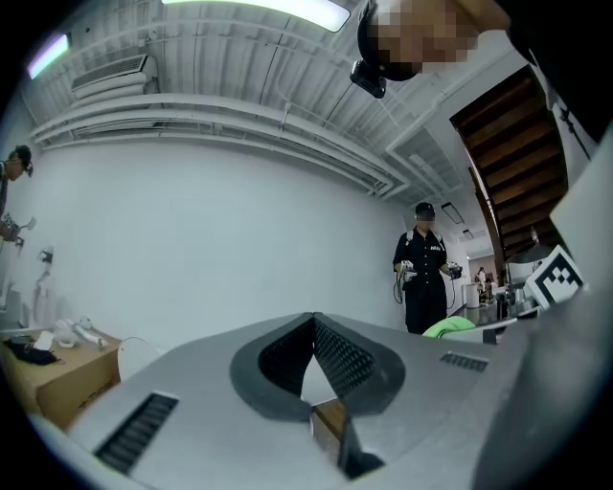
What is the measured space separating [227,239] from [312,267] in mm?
762

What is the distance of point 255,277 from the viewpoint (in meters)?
1.069

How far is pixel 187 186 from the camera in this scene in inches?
39.46

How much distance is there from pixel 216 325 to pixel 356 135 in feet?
7.728

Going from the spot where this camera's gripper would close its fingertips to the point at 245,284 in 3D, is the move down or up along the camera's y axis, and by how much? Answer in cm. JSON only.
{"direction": "down", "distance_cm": 25.7}

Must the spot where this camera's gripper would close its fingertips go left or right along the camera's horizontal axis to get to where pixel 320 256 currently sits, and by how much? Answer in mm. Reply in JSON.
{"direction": "right", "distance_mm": 104}

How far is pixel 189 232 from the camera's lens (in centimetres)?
93.6

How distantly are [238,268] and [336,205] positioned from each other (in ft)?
4.081

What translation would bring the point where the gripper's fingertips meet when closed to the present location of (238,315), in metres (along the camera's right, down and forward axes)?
(-0.519, 0.473, 0.829)

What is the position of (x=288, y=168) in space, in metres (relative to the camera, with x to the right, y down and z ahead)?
(-0.223, -0.848, 1.513)

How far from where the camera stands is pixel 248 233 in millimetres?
1137

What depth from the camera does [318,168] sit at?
1.719m

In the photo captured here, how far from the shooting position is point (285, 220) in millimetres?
1317

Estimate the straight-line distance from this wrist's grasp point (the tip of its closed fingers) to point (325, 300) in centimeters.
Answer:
124.3

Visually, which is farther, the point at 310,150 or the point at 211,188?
the point at 310,150

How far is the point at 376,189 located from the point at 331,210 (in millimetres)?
927

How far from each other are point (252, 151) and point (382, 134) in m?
1.553

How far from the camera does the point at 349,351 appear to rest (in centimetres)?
6.7

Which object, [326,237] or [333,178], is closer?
[326,237]

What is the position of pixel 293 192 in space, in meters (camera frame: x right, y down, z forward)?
(-0.155, -0.531, 1.444)

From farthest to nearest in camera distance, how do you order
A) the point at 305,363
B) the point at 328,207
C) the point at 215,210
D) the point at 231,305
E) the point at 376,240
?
the point at 376,240 > the point at 328,207 > the point at 215,210 > the point at 231,305 > the point at 305,363

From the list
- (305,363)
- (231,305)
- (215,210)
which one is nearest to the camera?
(305,363)

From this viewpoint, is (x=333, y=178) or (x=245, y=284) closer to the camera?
(x=245, y=284)

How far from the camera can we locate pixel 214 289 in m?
0.915

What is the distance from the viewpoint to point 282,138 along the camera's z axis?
1341mm

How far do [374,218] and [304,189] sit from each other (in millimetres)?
1060

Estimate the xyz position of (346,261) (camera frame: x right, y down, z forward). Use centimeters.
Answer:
(39.4, 18.8, 147.7)
